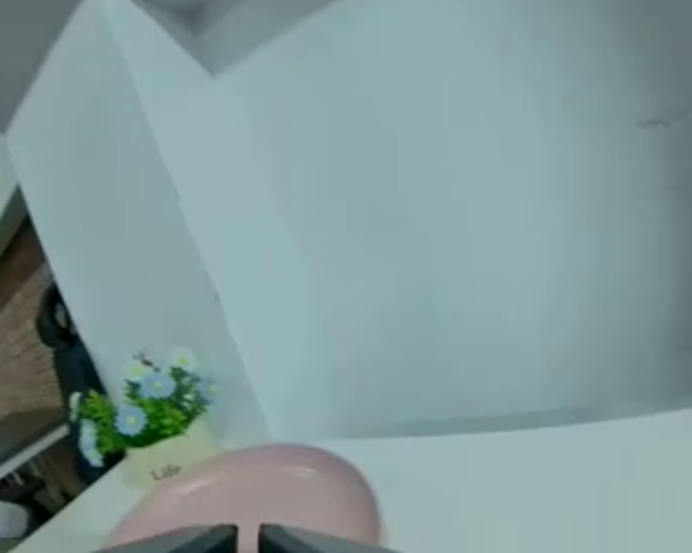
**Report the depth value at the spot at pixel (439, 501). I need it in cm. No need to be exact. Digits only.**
26

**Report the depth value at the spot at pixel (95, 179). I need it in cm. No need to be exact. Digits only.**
43

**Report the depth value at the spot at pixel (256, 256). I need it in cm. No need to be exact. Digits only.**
49

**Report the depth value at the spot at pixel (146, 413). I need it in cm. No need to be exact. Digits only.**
30

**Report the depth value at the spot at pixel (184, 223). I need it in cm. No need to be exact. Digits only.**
39

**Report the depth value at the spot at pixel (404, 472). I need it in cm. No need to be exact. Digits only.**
31

